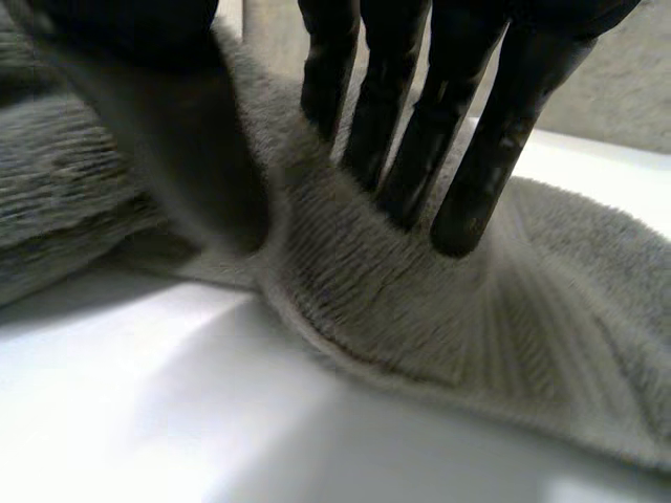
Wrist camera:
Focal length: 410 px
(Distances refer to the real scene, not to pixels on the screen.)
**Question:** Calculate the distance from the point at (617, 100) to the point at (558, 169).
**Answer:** Around 19.5 cm.

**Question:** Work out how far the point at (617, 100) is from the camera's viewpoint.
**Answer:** The point at (617, 100) sits about 54.6 cm away.

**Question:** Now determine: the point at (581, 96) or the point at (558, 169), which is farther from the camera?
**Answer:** The point at (581, 96) lies farther out.

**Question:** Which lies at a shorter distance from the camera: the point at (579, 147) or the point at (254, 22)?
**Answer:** The point at (579, 147).

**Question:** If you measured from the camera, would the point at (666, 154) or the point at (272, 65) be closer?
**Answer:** Going with the point at (666, 154).

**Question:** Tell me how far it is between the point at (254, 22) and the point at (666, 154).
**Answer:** Around 76.8 cm.

